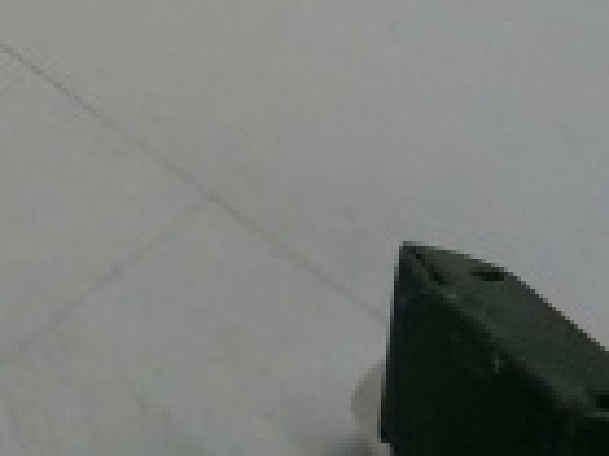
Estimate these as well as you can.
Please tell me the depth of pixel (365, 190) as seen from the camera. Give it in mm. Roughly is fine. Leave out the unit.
179

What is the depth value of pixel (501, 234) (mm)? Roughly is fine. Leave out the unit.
176

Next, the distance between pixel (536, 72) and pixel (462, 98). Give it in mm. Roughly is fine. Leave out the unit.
18

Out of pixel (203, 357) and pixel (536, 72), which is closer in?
pixel (203, 357)

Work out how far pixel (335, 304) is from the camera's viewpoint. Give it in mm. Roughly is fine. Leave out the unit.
162

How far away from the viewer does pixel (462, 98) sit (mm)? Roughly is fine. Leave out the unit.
197

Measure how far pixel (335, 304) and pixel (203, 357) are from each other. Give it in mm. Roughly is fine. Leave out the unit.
24

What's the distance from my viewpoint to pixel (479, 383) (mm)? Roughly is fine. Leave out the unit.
87

